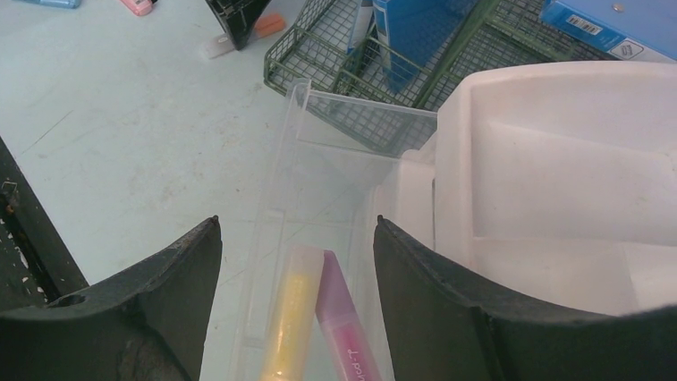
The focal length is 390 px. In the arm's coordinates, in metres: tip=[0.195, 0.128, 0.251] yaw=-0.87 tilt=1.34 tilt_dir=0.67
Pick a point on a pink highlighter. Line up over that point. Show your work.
Pink highlighter: pixel (350, 338)
Where the gripper would land: (264, 308)
Gap right in the image ≈ 0.042 m
Gap up in the image ≈ -0.035 m
Image right, in the arm's axes = (cos(yaw), sin(yaw)) = (cos(-0.87), sin(-0.87)) = (0.645, -0.764)
Image up, in the arm's axes = (-sin(yaw), cos(yaw)) = (0.764, 0.645)
Move = gap right × image right + gap up × image up = 0.042 × (0.645, -0.764) + (-0.035) × (0.764, 0.645) = (0.000, -0.055) m
Target = tip + move = (0.195, 0.128) + (0.000, -0.055) = (0.195, 0.073) m
Length of the move = √(0.000² + (-0.055)²) = 0.055 m
Lined up to begin with (within 0.02 m)? 0.055 ≥ 0.02, so no
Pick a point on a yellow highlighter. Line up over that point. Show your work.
Yellow highlighter: pixel (290, 325)
Where the gripper would land: (264, 308)
Gap right in the image ≈ 0.007 m
Gap up in the image ≈ -0.029 m
Image right, in the arm's axes = (cos(yaw), sin(yaw)) = (cos(-0.87), sin(-0.87)) = (0.645, -0.764)
Image up, in the arm's axes = (-sin(yaw), cos(yaw)) = (0.764, 0.645)
Move = gap right × image right + gap up × image up = 0.007 × (0.645, -0.764) + (-0.029) × (0.764, 0.645) = (-0.018, -0.024) m
Target = tip + move = (0.195, 0.128) + (-0.018, -0.024) = (0.177, 0.104) m
Length of the move = √((-0.018)² + (-0.024)²) = 0.030 m
Lined up to begin with (within 0.02 m)? 0.030 ≥ 0.02, so no
